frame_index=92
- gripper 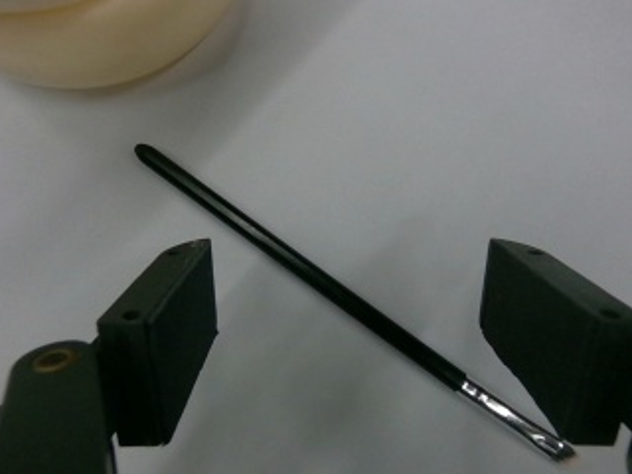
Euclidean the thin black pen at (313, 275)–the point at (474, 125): 6.7 centimeters.
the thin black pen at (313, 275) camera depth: 12.2 centimeters.
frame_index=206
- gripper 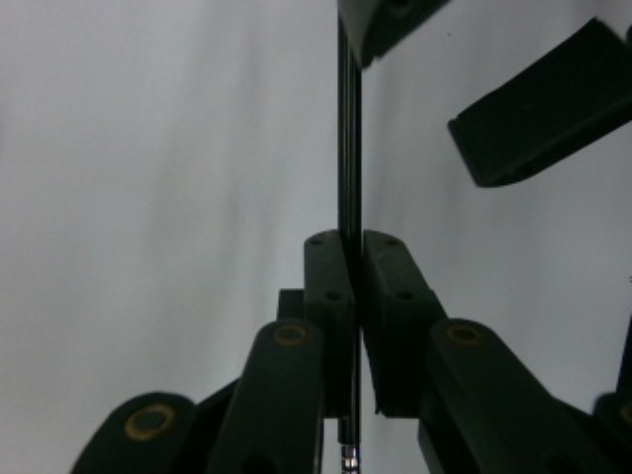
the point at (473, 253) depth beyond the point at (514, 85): 6.1 centimeters.
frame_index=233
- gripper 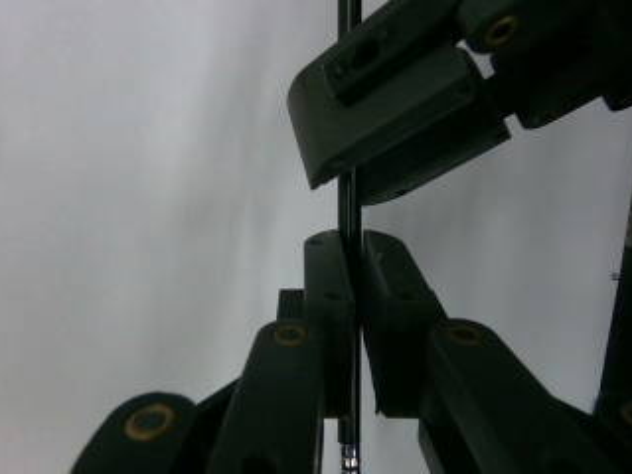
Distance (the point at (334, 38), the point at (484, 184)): 8.3 centimeters.
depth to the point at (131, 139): 16.5 centimeters.
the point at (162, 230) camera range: 16.5 centimeters.
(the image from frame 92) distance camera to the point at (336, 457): 11.6 centimeters.
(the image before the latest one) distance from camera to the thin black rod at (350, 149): 9.6 centimeters.
